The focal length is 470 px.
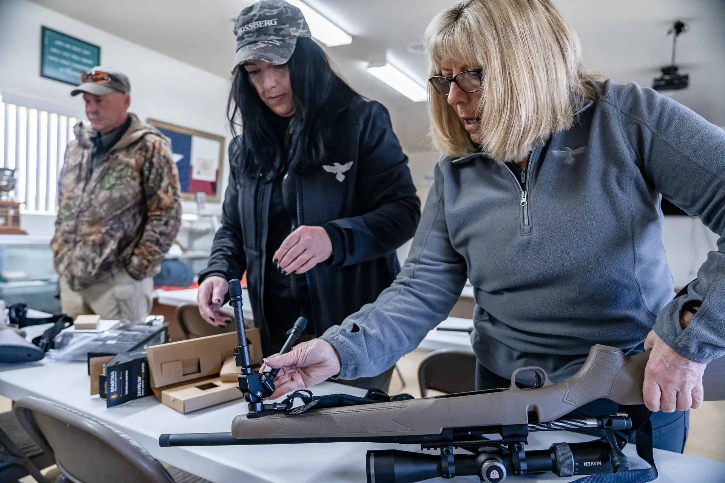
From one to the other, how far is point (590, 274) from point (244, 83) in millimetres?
1068

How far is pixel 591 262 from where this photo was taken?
0.81m

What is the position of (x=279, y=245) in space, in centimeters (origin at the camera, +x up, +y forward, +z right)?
(-1, 133, -23)

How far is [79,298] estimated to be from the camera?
7.52ft

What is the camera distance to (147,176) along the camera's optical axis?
2254 mm

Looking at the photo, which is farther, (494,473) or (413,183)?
(413,183)

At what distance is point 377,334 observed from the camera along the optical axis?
90 centimetres

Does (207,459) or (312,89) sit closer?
(207,459)

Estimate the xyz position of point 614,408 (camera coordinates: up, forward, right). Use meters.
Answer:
(-0.30, 0.85, 0.45)

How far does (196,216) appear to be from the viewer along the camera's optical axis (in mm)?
4348

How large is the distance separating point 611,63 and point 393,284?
4.68 metres

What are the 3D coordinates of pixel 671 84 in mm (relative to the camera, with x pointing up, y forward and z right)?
(1450, 4355, 2850)

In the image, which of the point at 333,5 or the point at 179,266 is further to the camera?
the point at 179,266

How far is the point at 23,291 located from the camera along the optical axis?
3.03 metres

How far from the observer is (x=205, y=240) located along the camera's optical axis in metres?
4.41

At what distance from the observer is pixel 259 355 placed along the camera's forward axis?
4.05ft

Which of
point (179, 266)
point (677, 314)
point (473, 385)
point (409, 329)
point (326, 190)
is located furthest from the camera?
point (179, 266)

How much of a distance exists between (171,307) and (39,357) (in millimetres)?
1696

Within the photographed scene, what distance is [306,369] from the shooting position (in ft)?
2.85

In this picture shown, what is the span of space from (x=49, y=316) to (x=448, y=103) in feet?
5.48

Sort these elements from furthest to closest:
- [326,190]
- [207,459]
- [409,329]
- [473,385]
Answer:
1. [473,385]
2. [326,190]
3. [409,329]
4. [207,459]

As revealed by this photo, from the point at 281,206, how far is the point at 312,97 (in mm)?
311

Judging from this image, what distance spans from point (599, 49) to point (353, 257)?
4098 mm
